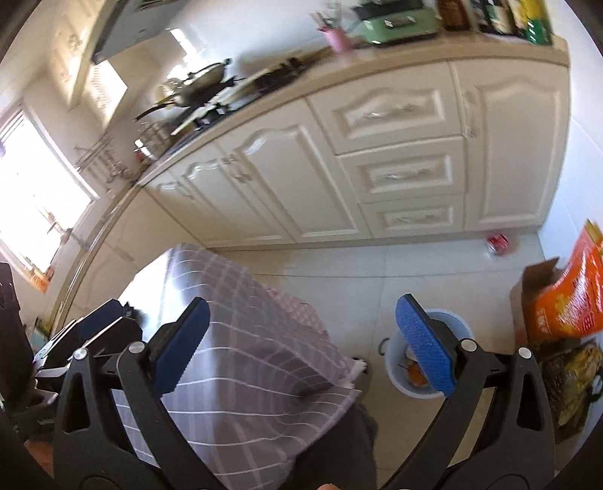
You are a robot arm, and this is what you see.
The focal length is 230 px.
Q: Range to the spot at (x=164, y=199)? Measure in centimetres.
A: 126
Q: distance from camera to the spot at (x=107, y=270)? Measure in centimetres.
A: 98
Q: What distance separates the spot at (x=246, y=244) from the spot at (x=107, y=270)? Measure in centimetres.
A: 92
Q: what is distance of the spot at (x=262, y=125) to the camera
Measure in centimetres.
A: 69
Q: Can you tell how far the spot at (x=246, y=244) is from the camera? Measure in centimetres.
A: 143
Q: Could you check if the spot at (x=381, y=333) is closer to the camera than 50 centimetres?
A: nope
